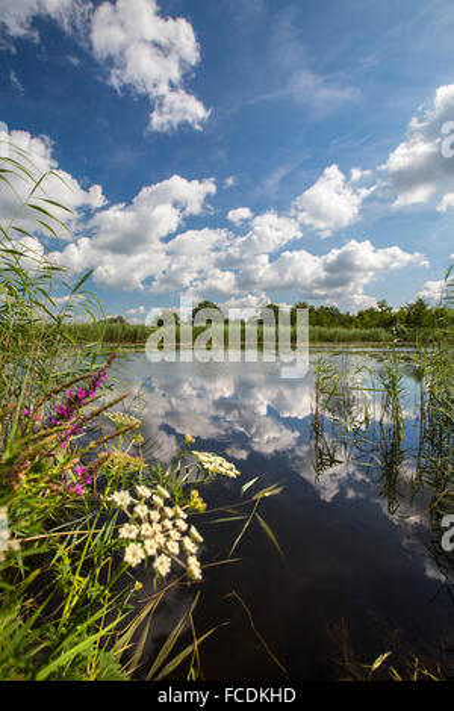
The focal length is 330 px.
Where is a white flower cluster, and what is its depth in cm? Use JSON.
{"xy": [158, 531], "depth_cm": 34.0}
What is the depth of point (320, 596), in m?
0.415
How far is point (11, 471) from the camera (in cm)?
32.5
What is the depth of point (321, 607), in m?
0.409
